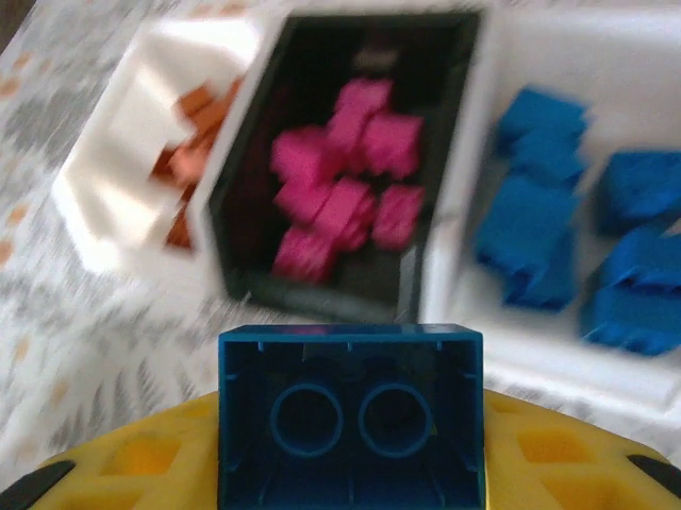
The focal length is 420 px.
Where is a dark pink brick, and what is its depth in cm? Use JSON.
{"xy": [391, 135], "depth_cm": 25.8}
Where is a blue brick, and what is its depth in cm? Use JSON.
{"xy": [344, 417], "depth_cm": 7.8}
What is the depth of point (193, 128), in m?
0.310
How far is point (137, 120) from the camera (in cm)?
30.0
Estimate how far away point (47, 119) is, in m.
0.426
